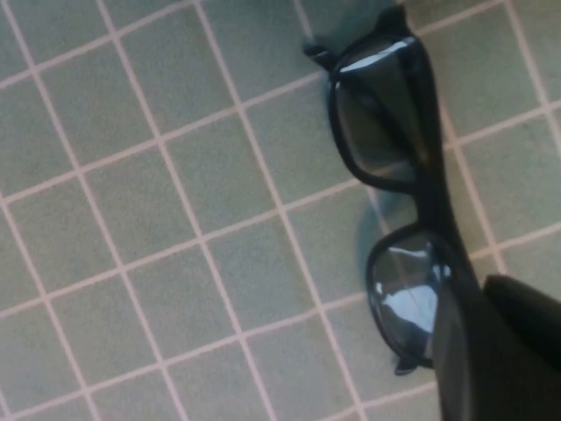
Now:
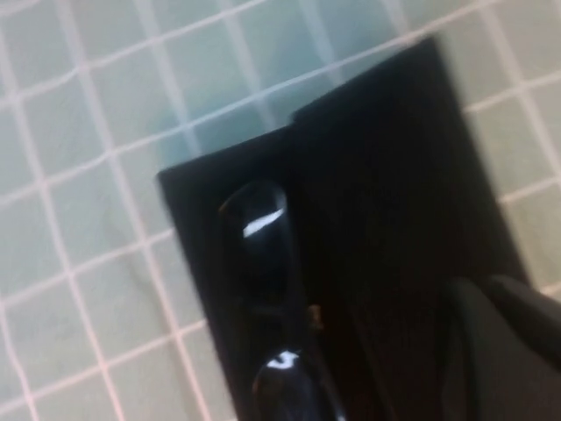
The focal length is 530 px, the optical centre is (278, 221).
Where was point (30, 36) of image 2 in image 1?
out of view
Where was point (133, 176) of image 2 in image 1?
out of view
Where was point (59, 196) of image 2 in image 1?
out of view
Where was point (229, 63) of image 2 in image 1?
out of view
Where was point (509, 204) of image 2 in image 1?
out of view
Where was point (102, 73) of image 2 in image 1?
out of view
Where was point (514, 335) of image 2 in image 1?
on the gripper
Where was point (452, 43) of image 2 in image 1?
out of view
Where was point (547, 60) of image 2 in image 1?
out of view
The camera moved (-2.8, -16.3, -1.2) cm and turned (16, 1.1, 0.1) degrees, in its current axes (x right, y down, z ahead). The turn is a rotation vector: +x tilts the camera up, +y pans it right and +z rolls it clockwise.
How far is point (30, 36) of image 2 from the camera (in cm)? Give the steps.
In image 1: out of view, so can't triangulate
Depth by eye ≈ 31.4 cm
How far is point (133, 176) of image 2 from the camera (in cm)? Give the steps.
In image 1: out of view, so can't triangulate
Depth by eye ≈ 29.7 cm
